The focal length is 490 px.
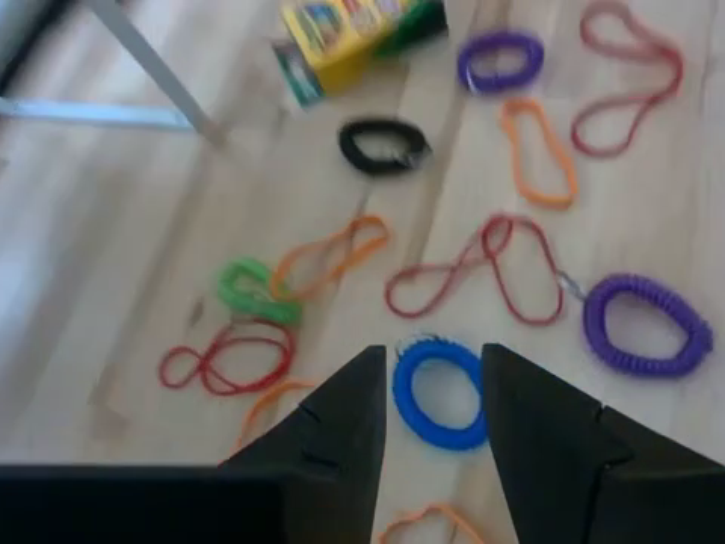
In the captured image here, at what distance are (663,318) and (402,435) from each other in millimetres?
138

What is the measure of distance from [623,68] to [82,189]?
0.379m

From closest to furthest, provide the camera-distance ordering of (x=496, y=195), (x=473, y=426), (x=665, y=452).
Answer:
(x=665, y=452) < (x=473, y=426) < (x=496, y=195)

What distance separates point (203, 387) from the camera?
0.281 metres

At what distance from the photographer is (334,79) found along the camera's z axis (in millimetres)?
330

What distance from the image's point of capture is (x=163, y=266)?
1.058 ft

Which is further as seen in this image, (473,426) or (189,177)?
(189,177)

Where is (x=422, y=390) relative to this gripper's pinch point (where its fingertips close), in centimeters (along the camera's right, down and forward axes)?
(1.4, 3.9, 13.6)

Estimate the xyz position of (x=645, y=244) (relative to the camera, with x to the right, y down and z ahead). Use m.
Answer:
(0.144, -0.014, 0.240)

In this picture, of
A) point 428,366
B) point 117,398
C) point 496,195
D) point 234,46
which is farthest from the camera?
point 234,46

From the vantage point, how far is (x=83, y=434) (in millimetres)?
291

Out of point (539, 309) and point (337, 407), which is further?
point (539, 309)

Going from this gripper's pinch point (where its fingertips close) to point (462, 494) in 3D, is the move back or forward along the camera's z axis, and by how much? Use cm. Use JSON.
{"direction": "forward", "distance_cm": 11.2}

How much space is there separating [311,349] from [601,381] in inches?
5.84

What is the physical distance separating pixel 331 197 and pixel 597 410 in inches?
9.85

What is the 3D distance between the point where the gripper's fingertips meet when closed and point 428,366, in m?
0.142

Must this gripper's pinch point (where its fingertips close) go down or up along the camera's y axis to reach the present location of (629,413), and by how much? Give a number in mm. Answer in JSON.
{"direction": "down", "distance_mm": 44}

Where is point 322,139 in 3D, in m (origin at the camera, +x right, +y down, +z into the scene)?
(-0.026, -0.087, 0.327)

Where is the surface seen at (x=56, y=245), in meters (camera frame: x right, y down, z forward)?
(-0.217, -0.019, 0.358)

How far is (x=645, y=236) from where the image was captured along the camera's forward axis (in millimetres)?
241

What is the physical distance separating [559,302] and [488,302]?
0.035m

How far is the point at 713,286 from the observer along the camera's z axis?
223 millimetres

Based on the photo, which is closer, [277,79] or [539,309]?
[539,309]

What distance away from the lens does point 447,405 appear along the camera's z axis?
0.780ft

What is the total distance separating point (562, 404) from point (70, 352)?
0.326 metres

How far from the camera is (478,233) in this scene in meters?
0.268

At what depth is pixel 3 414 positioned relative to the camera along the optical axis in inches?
12.34
